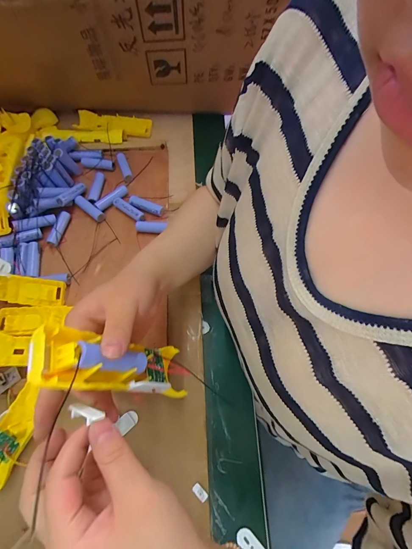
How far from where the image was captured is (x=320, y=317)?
19.5 centimetres

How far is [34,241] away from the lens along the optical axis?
1.548 ft

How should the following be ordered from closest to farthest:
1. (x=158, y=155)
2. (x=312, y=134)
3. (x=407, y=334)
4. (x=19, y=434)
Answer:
(x=407, y=334)
(x=312, y=134)
(x=19, y=434)
(x=158, y=155)

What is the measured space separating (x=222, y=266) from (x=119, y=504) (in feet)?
0.698

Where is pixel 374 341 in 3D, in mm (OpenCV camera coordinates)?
(103, 41, 170)

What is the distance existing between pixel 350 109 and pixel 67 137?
0.558 m

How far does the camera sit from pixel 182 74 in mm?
534

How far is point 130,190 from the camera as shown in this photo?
0.547 m

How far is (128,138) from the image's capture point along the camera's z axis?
0.593m

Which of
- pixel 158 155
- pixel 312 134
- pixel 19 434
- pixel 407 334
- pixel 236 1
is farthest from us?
pixel 158 155

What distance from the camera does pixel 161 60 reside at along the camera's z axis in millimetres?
497

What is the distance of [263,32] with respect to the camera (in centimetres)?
48.2

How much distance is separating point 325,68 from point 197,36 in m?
0.388

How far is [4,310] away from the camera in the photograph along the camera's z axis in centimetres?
42.1

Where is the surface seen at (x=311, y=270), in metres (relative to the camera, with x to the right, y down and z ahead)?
(0.077, -0.003, 0.204)

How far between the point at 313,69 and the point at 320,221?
114mm

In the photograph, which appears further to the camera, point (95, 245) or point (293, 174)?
point (95, 245)

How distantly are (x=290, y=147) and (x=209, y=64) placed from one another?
16.70 inches

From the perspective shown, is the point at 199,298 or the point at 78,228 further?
the point at 78,228

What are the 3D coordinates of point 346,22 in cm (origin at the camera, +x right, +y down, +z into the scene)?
(9.5, -17.1, 18.9)

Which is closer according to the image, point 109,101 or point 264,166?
point 264,166

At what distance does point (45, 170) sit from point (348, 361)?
52.4cm

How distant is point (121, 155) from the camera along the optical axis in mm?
567
